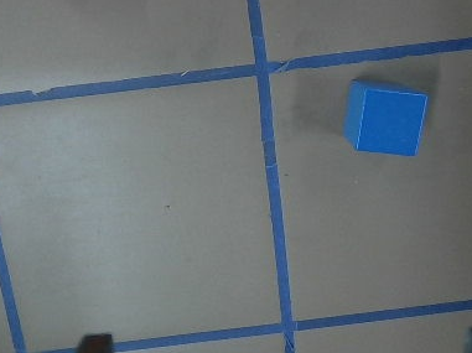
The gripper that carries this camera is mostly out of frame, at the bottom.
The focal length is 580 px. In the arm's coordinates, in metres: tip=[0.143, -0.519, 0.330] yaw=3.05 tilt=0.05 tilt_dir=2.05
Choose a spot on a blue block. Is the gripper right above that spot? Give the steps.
Blue block: at (384, 118)
Going straight down, the gripper lands at: (246, 142)
Error right in the image ≈ 0.105 m
Error up in the image ≈ 0.025 m
Image right, in the arm's axes = (cos(yaw), sin(yaw)) = (cos(3.05), sin(3.05)) = (-0.996, 0.091)
Image up, in the arm's axes = (-sin(yaw), cos(yaw)) = (-0.091, -0.996)
Move = error right × image right + error up × image up = 0.105 × (-0.996, 0.091) + 0.025 × (-0.091, -0.996) = (-0.107, -0.015) m
New position = tip + move = (0.143, -0.519) + (-0.107, -0.015) = (0.036, -0.534) m
Distance to move = √((-0.107)² + (-0.015)²) = 0.108 m
Lined up (within 0.02 m)? 0.108 ≥ 0.02, so no
